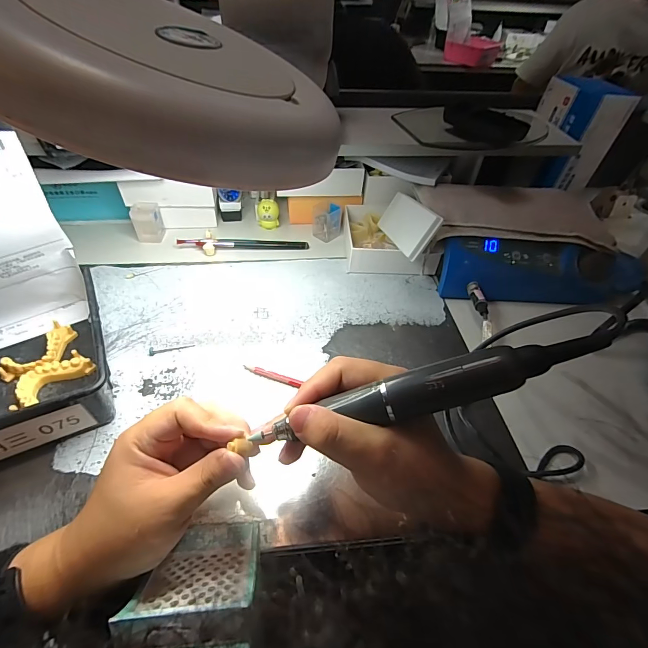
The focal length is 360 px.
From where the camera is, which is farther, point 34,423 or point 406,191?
point 406,191

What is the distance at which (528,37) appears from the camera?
1.790 m

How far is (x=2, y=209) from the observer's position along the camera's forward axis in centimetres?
33.2

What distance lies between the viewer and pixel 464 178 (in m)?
0.601

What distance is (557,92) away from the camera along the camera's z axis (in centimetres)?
57.6

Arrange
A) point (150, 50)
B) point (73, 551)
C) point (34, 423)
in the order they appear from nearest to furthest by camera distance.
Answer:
point (150, 50), point (73, 551), point (34, 423)

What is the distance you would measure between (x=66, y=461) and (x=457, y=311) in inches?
17.96

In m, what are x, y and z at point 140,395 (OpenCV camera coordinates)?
(-0.188, 0.073, 0.367)

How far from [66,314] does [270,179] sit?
35.9 centimetres

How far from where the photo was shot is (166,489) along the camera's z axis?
218mm

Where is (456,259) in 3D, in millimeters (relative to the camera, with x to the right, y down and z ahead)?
(169, -82, 467)

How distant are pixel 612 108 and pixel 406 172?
0.309 m

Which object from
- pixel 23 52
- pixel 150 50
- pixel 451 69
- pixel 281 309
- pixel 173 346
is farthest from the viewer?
pixel 451 69

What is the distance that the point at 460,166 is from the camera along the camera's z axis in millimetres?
592

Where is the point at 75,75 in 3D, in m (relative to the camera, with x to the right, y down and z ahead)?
(-0.097, -0.097, 0.140)

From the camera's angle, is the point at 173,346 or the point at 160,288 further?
the point at 160,288

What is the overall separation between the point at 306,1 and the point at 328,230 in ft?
0.958

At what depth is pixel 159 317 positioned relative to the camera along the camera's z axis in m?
0.441

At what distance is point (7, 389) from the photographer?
0.356m

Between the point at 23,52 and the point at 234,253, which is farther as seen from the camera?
the point at 234,253

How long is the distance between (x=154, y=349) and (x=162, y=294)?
0.323 feet

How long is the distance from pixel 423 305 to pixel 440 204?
142 millimetres

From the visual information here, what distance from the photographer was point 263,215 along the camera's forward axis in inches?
22.13
